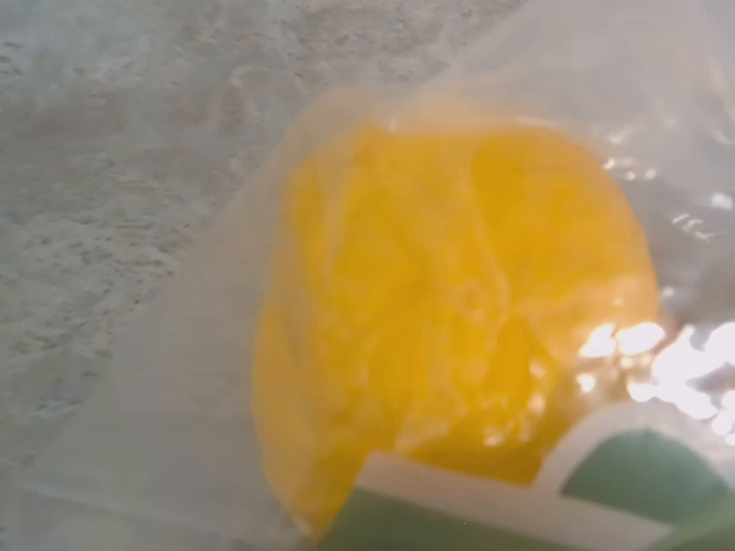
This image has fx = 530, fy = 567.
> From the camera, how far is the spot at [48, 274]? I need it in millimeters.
116 millimeters.
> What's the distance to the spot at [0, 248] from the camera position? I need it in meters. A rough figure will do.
0.12 meters.
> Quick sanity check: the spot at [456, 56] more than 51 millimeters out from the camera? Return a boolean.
True
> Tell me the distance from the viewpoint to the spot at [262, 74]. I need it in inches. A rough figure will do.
5 inches.
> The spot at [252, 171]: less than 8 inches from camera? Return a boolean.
True
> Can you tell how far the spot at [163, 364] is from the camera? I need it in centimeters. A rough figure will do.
12 centimeters.
